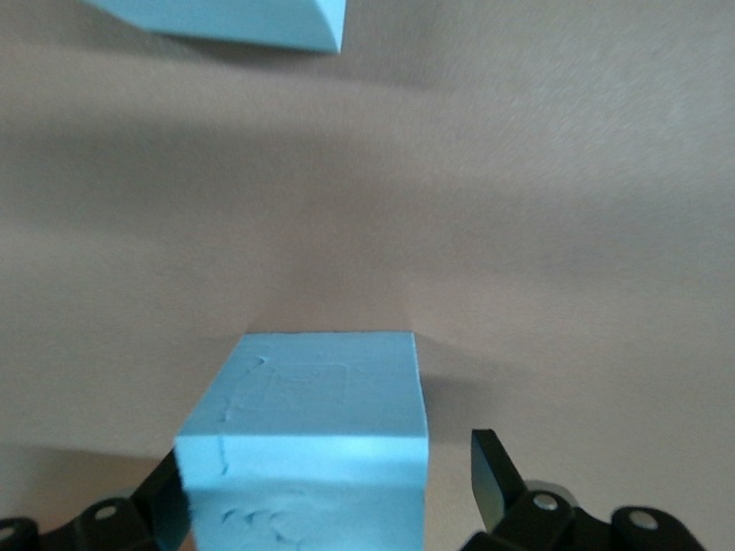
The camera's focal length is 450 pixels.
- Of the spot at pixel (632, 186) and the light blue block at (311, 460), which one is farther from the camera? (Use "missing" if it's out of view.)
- The spot at pixel (632, 186).
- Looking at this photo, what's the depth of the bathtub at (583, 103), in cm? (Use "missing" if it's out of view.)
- missing
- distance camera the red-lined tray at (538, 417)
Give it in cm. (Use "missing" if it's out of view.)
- missing
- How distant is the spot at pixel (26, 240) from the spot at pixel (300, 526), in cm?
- 13.3 cm.
